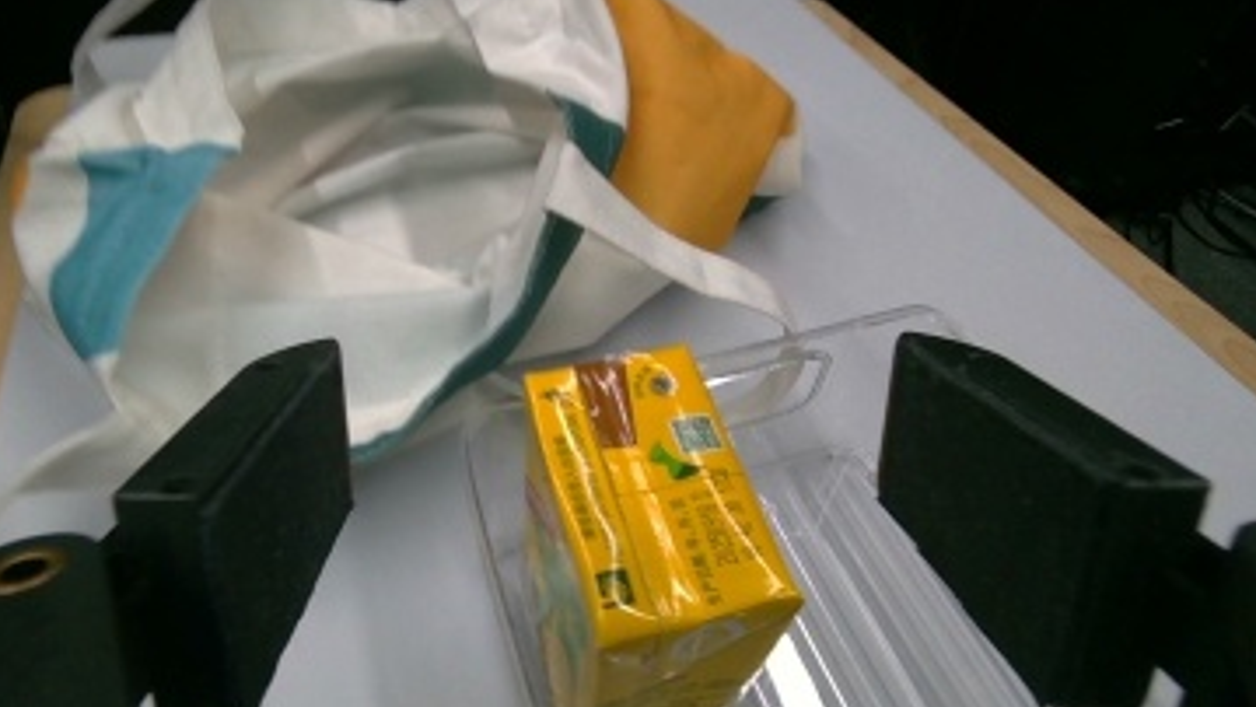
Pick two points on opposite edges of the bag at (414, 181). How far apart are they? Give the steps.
Real size ≈ 32.0 cm
Edge pixels: (21, 253), (796, 112)
Size in pixels = sqrt((796 - 21)^2 + (253 - 112)^2) = 788 px
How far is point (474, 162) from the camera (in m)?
0.397
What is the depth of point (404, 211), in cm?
38.3
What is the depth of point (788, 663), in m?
0.240
